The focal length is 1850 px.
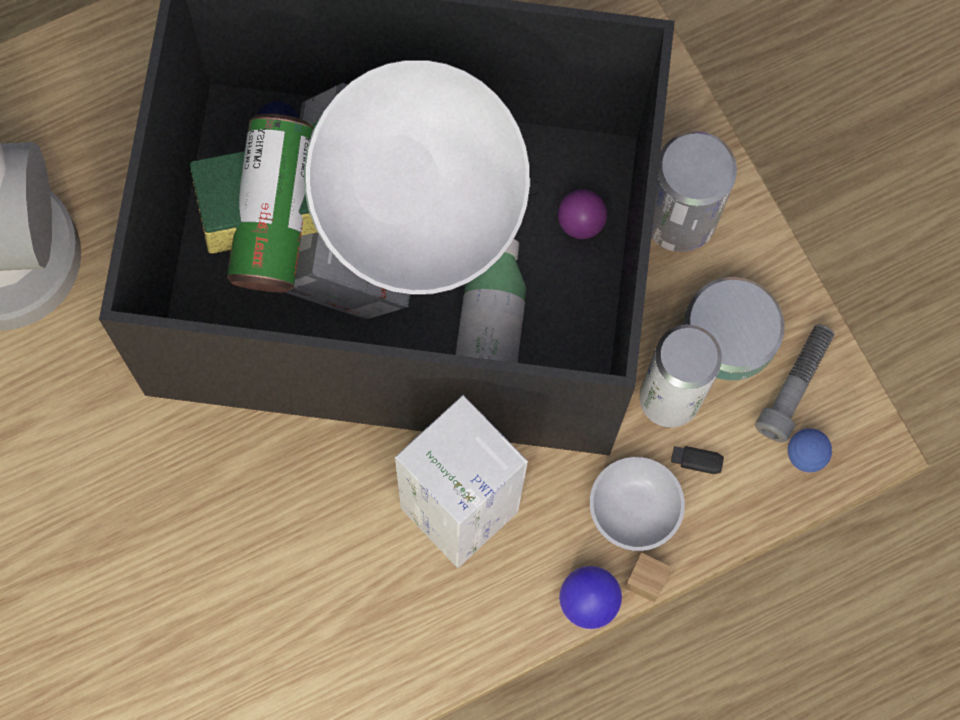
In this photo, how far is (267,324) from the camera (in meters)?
1.600

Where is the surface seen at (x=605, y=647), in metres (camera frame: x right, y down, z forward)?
(0.160, 0.365, 2.355)

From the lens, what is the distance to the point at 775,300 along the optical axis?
5.197 feet

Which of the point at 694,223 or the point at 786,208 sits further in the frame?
the point at 786,208

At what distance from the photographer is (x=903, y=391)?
96.70 inches

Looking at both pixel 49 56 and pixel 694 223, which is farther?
pixel 49 56

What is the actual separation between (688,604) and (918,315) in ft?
1.657

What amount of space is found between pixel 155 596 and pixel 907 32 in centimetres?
152.3

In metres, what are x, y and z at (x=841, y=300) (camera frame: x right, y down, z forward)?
(0.486, -0.080, 2.490)

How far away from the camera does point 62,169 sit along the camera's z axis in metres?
1.640

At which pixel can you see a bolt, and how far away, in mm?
(794, 387), 1570 mm

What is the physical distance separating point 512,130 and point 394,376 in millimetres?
213

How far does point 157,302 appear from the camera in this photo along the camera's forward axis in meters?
1.548

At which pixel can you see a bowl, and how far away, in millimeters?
(416, 177), 1487 millimeters

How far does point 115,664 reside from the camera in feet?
4.989

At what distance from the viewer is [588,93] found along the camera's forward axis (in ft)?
5.182

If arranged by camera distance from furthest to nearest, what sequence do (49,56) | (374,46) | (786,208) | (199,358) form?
1. (786,208)
2. (49,56)
3. (374,46)
4. (199,358)

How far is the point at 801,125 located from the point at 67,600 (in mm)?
1393

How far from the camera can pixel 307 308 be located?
1605 millimetres
